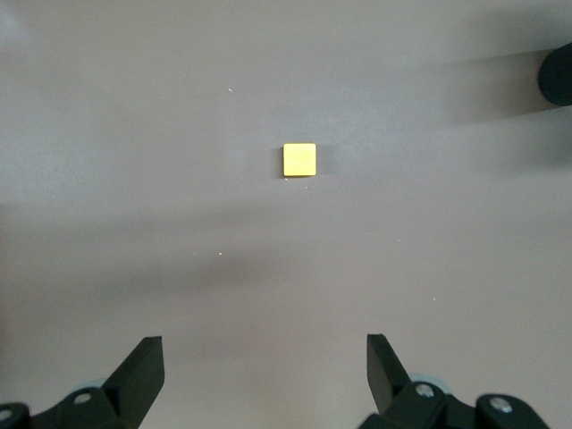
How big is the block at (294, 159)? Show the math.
True span: about 5.4 cm
Opposite edges: (281, 159), (316, 159)
Apparent span = 316 - 281 = 35 px
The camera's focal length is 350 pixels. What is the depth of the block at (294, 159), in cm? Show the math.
Distance = focal length * true span / apparent span = 350 * 5.4 / 35 = 54.0 cm
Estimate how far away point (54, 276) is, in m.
0.603
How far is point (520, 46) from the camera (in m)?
0.558
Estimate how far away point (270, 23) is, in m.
0.550
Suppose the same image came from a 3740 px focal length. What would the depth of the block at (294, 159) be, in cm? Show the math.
Distance = focal length * true span / apparent span = 3740 * 5.4 / 35 = 577.0 cm
